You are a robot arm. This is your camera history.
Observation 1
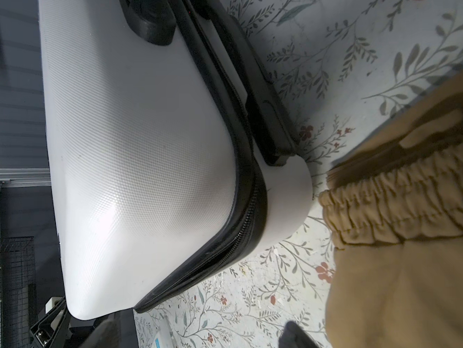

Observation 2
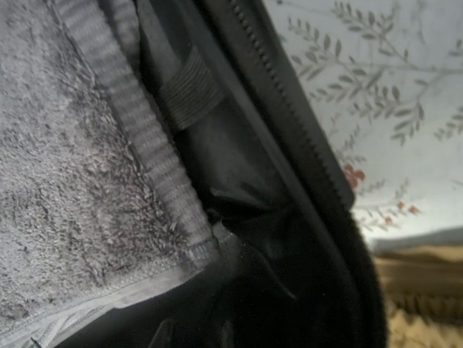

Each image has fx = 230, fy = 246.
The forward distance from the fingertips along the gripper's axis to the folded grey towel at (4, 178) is 0.055 m.
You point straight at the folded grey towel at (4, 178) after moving 0.102 m left and 0.042 m up.
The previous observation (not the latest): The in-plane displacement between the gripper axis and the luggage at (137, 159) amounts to 0.028 m left and 0.054 m up.
